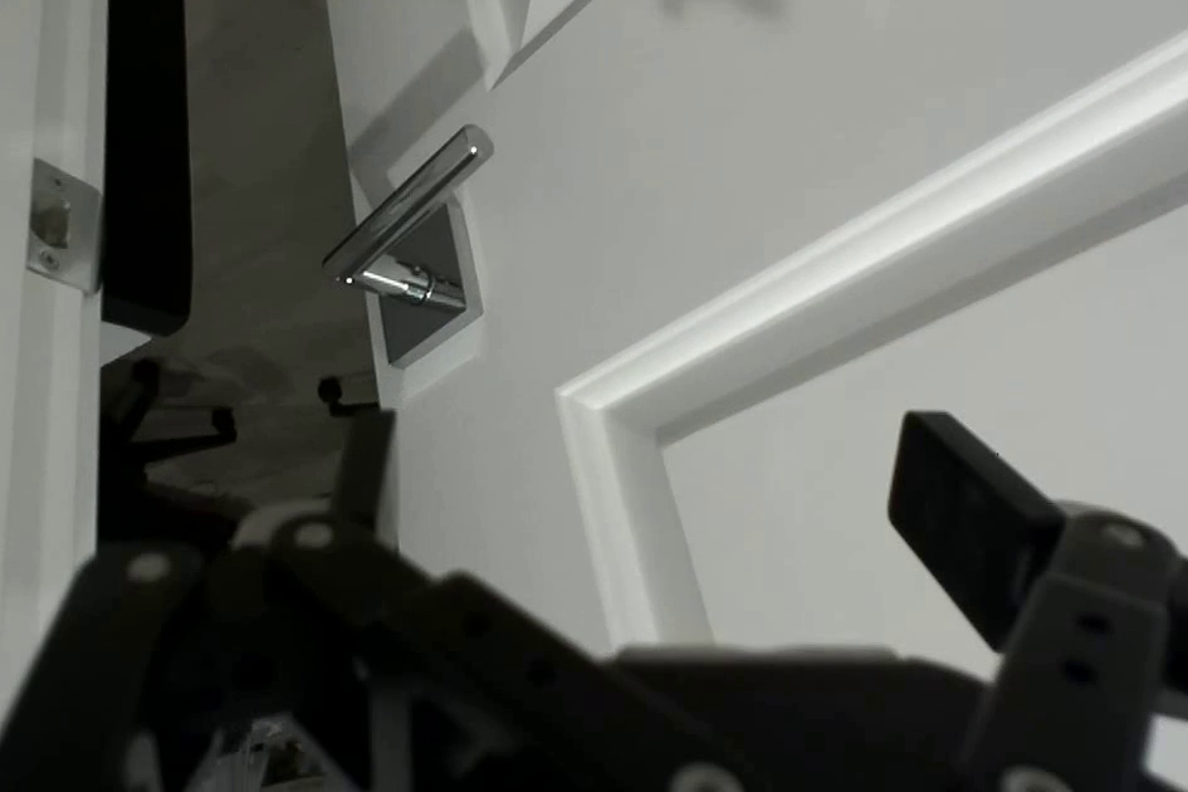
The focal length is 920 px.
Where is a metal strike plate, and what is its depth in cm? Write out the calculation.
Location: (63, 228)
Endpoints: (28, 225), (99, 228)
Span in the image = √((99 − 28)² + (228 − 225)²) = 71 px
Real span ≈ 3.2 cm
Depth = focal length × real span ÷ span in the image = 920 × 3.2 ÷ 71 = 41.5 cm
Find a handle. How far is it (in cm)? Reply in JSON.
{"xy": [414, 209], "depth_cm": 43.0}
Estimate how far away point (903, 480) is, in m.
0.158
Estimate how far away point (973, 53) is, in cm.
30.9
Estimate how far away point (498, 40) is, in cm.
51.1
